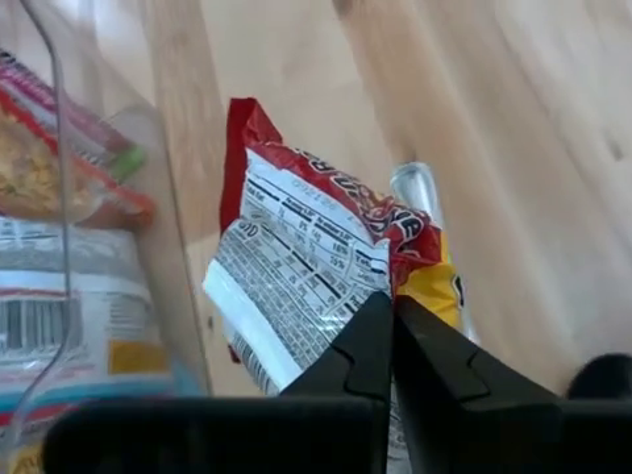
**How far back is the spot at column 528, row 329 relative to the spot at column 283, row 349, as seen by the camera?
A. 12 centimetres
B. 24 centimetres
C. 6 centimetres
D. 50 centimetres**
C

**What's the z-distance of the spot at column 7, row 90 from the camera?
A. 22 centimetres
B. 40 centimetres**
A

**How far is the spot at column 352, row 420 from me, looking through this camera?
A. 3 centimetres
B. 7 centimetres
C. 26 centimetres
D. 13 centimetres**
A

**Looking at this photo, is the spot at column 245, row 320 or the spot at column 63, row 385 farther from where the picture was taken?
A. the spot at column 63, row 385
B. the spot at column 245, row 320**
A

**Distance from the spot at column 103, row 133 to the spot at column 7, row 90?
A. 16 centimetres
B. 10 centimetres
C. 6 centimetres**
C

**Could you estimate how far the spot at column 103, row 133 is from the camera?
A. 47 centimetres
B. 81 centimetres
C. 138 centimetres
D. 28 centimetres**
D

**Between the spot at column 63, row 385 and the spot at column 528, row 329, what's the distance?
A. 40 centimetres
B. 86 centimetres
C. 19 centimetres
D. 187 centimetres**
C

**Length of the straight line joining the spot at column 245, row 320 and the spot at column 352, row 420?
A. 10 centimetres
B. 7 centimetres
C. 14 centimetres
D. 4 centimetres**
A

